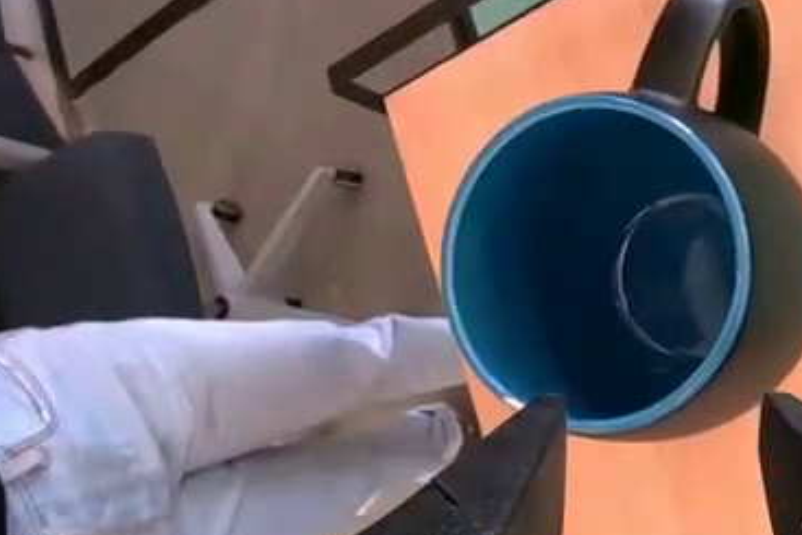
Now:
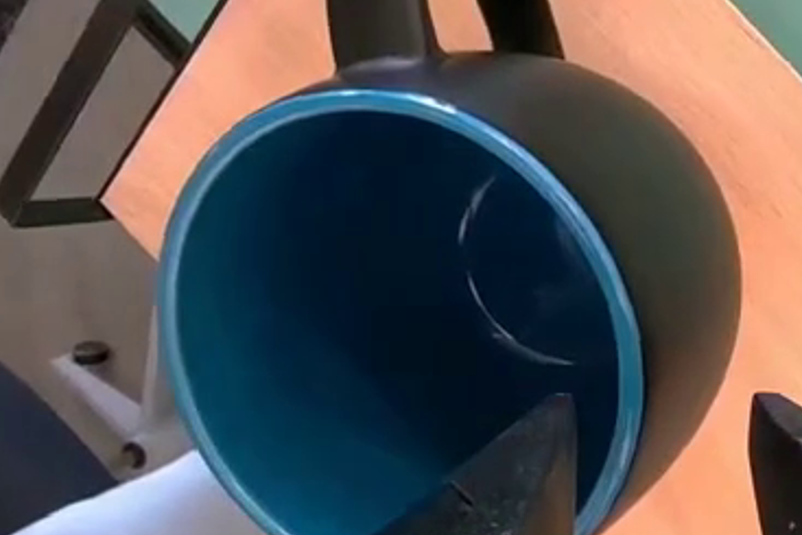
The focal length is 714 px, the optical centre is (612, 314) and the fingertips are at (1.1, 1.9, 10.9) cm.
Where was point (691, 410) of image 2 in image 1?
[744, 393]
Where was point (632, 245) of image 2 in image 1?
[765, 270]
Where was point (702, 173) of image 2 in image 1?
out of view
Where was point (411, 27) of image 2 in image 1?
[689, 81]
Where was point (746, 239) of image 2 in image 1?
out of view
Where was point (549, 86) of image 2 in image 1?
[752, 150]
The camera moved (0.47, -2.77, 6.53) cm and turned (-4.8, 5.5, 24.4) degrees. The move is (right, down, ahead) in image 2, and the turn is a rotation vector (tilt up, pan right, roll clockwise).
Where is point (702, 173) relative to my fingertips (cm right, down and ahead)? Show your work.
Same point in image 1: out of view, so can't triangulate
Depth ≈ 14.0 cm
Right of the camera = (x − centre x) × depth ÷ focal length = (702 − 612) × 14.0 ÷ 714 = 1.8 cm
Down from the camera = (y − centre y) × depth ÷ focal length = (173 − 314) × 14.0 ÷ 714 = -2.8 cm
Offset = (right, down, depth) − fingertips = (1.8, -2.8, 14.0) − (1.1, 1.9, 10.9) = (0.7, -4.7, 3.1) cm
Would closing now pinch that exact spot? no
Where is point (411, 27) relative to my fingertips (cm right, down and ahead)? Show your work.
Same point in image 1: (689, 81)
Lens distortion: small
With the camera's turn undone = (689, 81) rotated by (4.8, -5.5, -24.4) degrees = (504, 17)
Shift in x = 504 − 411 = 93 px
Pixels from centre = 504 − 612 = -108 px
Depth = (focal length × move right − pixels from centre × move ahead) ÷ shift = (714 × 0.47 − (-108) × 6.53) ÷ 93 = (335.58 − (-705.24)) ÷ 93 = 1040.82 ÷ 93 = 11.2 cm
Right of the camera = (x − centre x) × depth ÷ focal length = (411 − 612) × 11.2 ÷ 714 = -3.2 cm
Down from the camera = (y − centre y) × depth ÷ focal length = (27 − 314) × 11.2 ÷ 714 = -4.5 cm
Offset = (right, down, depth) − fingertips = (-3.2, -4.5, 11.2) − (1.1, 1.9, 10.9) = (-4.3, -6.4, 0.3) cm
Would closing now pinch that exact spot? no
